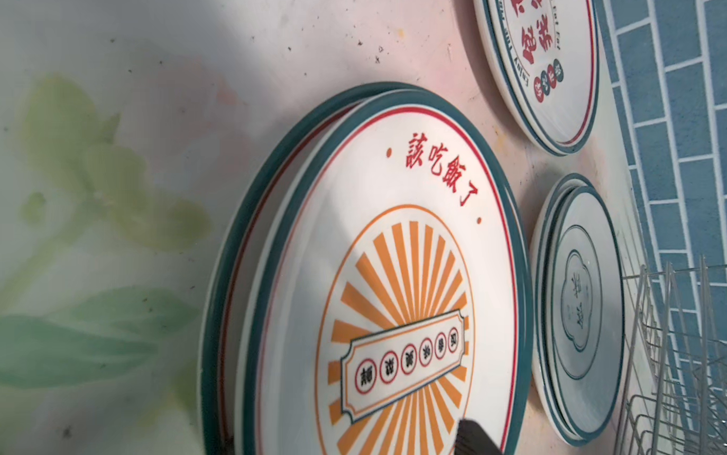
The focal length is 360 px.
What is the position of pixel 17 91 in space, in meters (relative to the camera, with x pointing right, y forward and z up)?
(-0.087, 0.088, 0.032)

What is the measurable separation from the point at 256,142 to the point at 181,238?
0.137ft

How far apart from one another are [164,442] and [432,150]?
143mm

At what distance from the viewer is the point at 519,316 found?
0.215 m

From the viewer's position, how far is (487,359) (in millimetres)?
199

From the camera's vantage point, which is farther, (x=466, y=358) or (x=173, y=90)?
(x=466, y=358)

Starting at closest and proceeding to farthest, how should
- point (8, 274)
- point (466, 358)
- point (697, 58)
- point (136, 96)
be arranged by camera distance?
point (8, 274) < point (136, 96) < point (466, 358) < point (697, 58)

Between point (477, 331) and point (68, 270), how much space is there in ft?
0.591

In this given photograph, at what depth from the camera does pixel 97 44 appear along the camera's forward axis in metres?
0.100

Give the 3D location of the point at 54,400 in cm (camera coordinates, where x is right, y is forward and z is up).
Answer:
(-7.9, 8.8, -4.1)

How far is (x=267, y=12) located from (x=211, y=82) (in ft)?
0.125

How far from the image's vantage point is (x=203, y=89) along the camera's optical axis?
119 millimetres

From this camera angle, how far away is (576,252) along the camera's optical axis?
0.306 metres

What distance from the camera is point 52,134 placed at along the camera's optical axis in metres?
0.092

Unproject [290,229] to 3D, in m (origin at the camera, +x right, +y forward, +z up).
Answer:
(-0.020, 0.098, -0.001)

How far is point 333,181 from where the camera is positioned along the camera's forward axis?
124mm

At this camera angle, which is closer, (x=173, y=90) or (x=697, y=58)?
(x=173, y=90)

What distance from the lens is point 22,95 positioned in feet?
0.290

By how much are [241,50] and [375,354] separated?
118mm

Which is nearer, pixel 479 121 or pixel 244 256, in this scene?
pixel 244 256

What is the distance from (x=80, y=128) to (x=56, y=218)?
24 millimetres

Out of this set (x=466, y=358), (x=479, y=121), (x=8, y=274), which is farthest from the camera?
(x=479, y=121)

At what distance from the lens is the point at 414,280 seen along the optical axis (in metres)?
0.161
